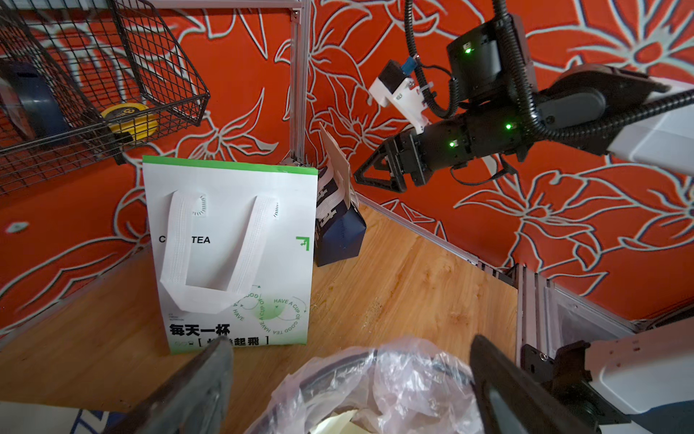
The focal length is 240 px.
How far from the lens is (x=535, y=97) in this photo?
227 millimetres

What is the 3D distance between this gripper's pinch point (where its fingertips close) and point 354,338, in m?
0.39

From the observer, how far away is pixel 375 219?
0.66 m

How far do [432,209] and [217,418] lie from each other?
67.4cm

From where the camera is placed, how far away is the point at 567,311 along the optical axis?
0.57 meters

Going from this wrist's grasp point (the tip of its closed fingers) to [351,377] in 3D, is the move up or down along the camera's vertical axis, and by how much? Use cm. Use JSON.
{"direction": "down", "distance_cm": 6.0}

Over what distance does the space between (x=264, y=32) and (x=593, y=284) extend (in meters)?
0.94

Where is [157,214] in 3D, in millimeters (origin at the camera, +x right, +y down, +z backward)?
(-229, 5, -287)

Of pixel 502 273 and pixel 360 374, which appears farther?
pixel 502 273

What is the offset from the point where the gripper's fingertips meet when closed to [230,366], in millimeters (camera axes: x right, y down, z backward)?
(-49, 9, -3)

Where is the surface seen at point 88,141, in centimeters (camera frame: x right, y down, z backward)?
(-26.4, -6.4, -24.3)

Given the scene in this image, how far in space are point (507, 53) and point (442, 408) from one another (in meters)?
0.29

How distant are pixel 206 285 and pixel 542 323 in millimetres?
658

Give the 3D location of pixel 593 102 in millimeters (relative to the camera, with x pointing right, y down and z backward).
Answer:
(201, -84, -201)

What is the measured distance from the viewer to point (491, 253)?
0.67 metres

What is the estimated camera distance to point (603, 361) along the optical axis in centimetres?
31.4

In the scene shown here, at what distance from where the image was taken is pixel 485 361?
0.276 ft

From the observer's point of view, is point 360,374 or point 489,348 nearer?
point 489,348

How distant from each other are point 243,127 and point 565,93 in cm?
60.8

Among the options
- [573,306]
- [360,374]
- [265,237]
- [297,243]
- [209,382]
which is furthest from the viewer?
[573,306]

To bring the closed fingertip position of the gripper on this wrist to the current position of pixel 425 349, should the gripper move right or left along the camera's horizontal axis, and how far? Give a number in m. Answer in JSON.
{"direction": "right", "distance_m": 0.057}

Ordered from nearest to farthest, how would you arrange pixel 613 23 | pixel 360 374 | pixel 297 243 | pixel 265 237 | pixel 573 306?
pixel 360 374, pixel 265 237, pixel 297 243, pixel 613 23, pixel 573 306

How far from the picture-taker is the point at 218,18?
442 mm

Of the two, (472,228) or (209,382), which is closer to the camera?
(209,382)

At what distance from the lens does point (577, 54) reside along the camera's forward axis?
1.312 ft

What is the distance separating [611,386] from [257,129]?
785mm

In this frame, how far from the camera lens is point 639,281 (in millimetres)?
527
